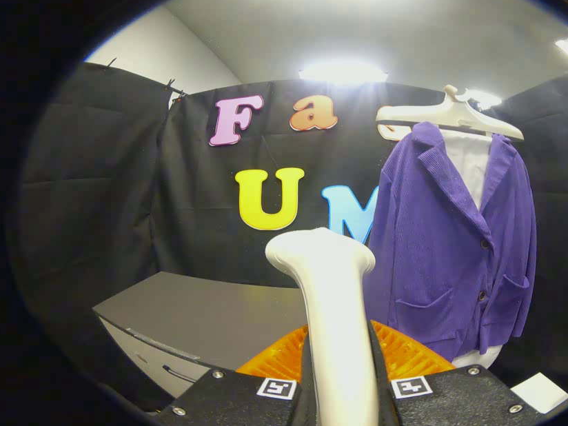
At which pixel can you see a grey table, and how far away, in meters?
(205, 311), 0.398 meters

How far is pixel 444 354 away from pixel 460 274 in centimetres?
21.5

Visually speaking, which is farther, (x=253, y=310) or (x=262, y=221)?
(x=262, y=221)

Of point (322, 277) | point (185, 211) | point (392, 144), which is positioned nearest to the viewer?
point (322, 277)

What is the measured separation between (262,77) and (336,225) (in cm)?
287.8

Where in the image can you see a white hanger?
[450,114]

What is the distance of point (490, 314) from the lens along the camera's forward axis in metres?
0.265

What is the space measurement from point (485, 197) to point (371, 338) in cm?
40.0

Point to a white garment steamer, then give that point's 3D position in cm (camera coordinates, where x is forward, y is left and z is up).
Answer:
(338, 328), at (10.4, -2.6, -7.1)

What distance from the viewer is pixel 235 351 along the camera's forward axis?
27.8cm

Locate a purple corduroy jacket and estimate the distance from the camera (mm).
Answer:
[453, 253], 322 mm

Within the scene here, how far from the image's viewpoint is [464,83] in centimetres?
176.7

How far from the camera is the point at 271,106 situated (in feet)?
3.456

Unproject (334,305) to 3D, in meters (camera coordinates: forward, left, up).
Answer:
(0.118, -0.027, -0.062)

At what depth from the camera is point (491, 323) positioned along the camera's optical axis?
262 millimetres

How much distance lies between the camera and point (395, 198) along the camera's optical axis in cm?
37.1

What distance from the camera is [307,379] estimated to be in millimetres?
70

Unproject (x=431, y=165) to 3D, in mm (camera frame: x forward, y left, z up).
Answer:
(329, -252, 104)

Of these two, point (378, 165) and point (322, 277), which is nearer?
point (322, 277)

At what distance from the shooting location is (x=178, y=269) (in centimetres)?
102.5

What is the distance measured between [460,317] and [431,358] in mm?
389
